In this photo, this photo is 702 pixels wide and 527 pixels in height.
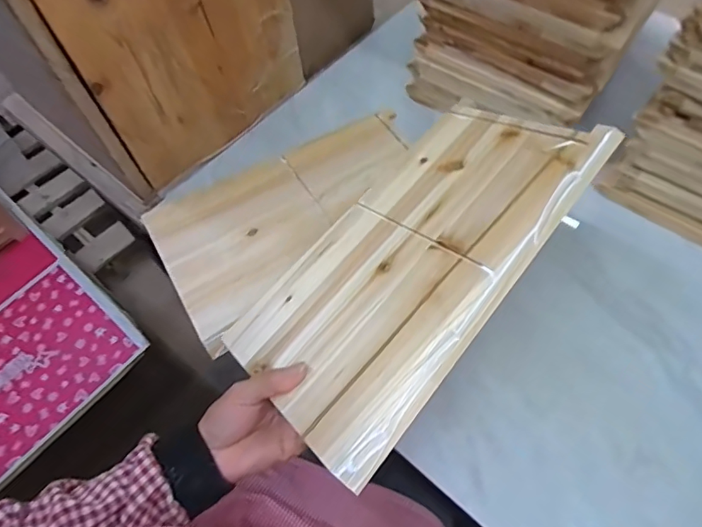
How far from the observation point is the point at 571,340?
55.3 centimetres

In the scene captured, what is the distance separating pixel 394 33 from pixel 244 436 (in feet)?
2.196

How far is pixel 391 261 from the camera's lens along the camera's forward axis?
0.470 meters

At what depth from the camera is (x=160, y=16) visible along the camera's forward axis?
0.549m

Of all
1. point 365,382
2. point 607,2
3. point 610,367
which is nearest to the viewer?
point 365,382

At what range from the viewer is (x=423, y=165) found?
527mm

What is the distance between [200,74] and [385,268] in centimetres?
36.6

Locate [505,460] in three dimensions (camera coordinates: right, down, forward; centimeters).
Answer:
(15.2, 19.4, 49.6)

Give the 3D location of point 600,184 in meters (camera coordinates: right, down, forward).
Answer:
(0.321, -0.102, 0.647)

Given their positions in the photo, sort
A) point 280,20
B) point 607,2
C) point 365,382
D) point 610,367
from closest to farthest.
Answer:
point 365,382
point 607,2
point 610,367
point 280,20

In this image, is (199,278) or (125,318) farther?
(125,318)

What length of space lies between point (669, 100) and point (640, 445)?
1.106 feet

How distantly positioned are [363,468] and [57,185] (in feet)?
4.967

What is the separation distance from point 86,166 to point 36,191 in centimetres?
99.5

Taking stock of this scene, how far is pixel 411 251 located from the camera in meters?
0.466

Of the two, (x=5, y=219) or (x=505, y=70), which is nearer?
(x=505, y=70)

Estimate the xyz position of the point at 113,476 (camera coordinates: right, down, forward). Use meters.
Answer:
(-0.196, 0.176, 0.415)

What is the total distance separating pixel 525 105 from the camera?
622mm

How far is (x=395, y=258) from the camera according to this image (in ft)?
1.543

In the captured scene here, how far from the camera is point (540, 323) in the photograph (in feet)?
1.860

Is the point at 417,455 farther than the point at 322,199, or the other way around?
the point at 322,199

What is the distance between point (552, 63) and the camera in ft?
1.841

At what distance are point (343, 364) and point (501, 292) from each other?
14.5cm
